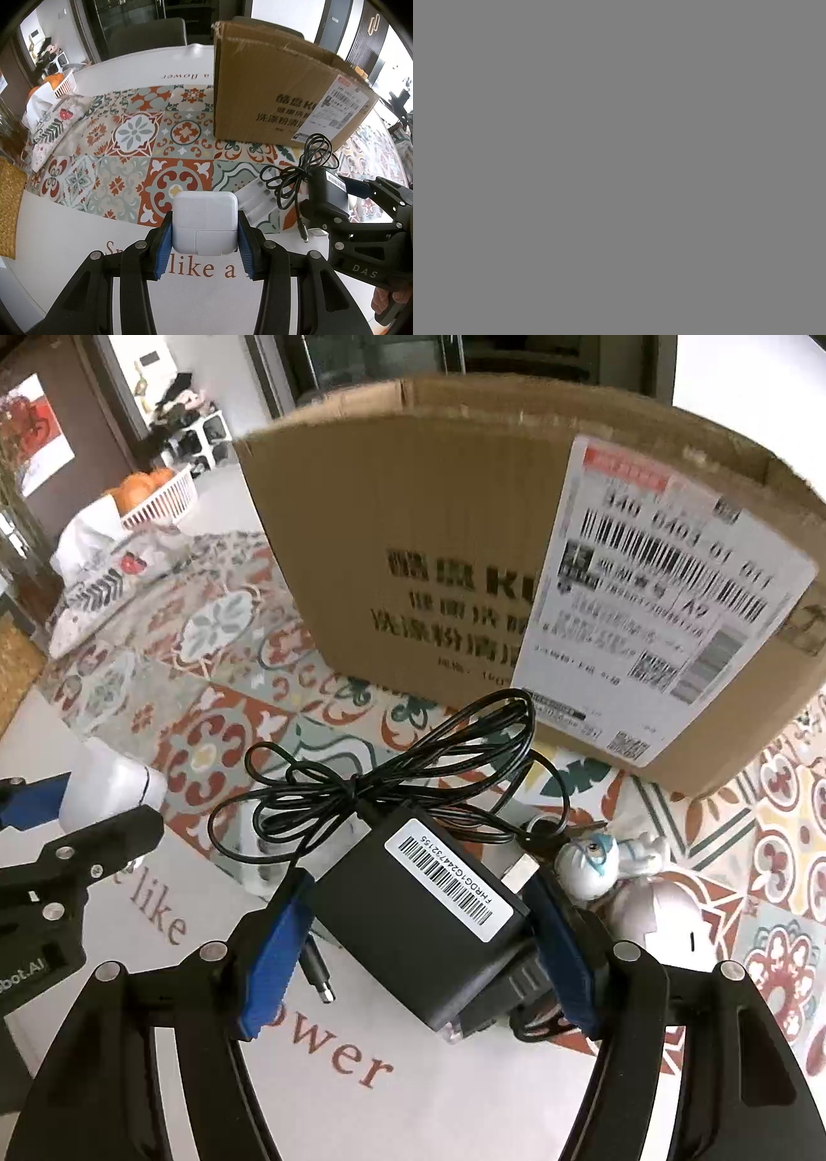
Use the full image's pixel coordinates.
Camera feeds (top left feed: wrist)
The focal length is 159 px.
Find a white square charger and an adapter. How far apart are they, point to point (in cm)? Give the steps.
White square charger: pixel (204, 225), depth ≈ 9.9 cm
Adapter: pixel (329, 190), depth ≈ 11.5 cm
Offset in the image plane ≈ 11.9 cm
Depth offset = 11.5 - 9.9 = 1.6 cm
Distance = √(offset in the image plane² + depth offset²) = √(11.9² + 1.6²) = 12.0 cm
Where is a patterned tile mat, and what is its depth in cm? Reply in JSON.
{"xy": [134, 154], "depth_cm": 23.3}
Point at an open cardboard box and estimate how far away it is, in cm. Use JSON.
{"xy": [279, 95], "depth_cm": 14.7}
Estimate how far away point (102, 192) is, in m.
0.21
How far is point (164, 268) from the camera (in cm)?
7.5
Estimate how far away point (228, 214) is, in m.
0.10
